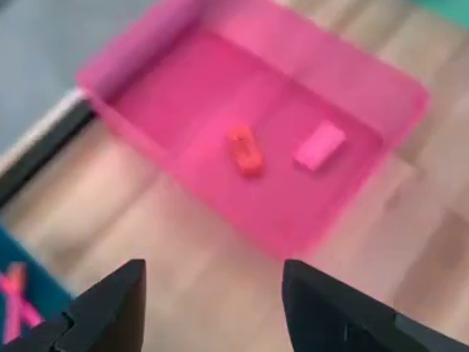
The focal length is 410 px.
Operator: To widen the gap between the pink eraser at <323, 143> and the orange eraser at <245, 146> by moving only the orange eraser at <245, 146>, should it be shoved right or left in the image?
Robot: Left.
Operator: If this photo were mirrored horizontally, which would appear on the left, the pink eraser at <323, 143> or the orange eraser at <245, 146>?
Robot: The pink eraser.
